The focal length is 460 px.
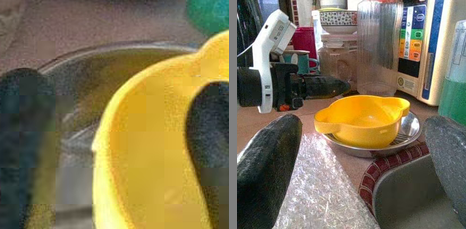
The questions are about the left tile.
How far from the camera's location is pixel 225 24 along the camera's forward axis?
11.21 inches

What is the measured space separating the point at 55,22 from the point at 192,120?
0.628 ft

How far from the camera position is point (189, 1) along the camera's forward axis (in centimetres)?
29.6

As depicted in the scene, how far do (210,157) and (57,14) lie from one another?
21.2 centimetres

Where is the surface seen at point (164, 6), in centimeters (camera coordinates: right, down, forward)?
(3.4, -7.3, 30.5)

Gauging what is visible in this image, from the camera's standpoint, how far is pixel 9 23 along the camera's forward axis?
252 mm

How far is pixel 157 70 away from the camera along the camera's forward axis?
0.523 ft

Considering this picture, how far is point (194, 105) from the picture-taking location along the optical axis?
0.10 meters

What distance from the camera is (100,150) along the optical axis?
12.4 centimetres

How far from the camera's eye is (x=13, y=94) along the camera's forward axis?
0.299 ft

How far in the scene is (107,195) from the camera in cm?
11.4

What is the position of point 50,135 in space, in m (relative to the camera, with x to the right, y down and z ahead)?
(-0.012, 0.004, 0.083)

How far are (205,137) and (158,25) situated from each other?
20.5cm

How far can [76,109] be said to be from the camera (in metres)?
0.22

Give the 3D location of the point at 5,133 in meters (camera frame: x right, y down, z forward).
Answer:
(-0.018, 0.003, 0.075)
